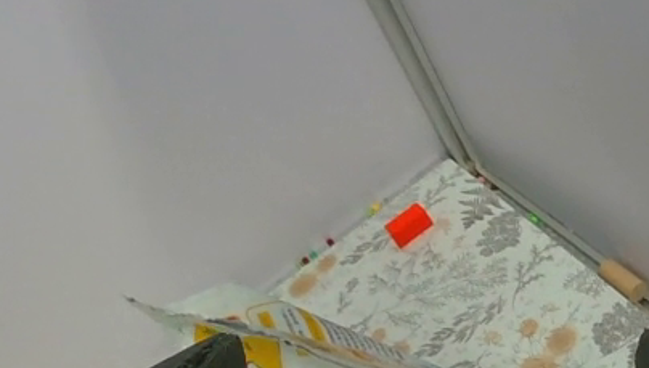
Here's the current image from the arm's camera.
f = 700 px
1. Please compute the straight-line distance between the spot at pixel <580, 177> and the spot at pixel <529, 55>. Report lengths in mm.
130 mm
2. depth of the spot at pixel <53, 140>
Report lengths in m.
0.778 m
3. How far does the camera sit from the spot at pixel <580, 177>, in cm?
63.0 cm
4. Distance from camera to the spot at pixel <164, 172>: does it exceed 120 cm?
no
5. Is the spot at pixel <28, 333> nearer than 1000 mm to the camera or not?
yes
